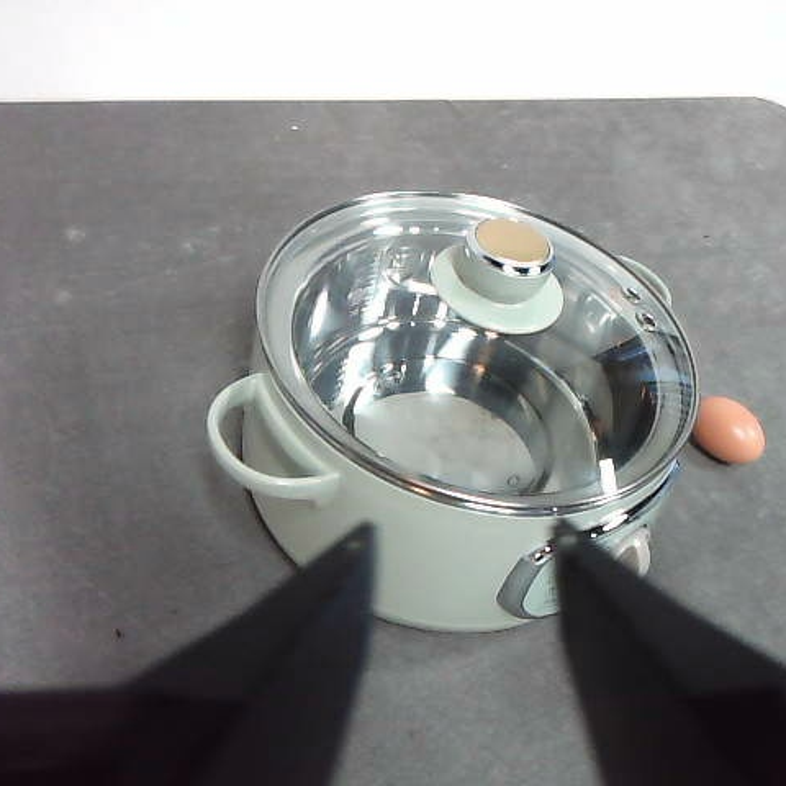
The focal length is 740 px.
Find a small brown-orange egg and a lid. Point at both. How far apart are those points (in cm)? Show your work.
Small brown-orange egg: at (726, 433), depth ≈ 54.5 cm
Lid: at (478, 356), depth ≈ 50.0 cm
Offset in the image plane ≈ 18.9 cm
Depth offset = 54.5 - 50.0 = 4.5 cm
Straight-line distance = √(offset in the image plane² + depth offset²) = √(18.9² + 4.5²) = 19.4 cm
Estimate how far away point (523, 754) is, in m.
0.386
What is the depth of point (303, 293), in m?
0.406
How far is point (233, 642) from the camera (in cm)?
8.7
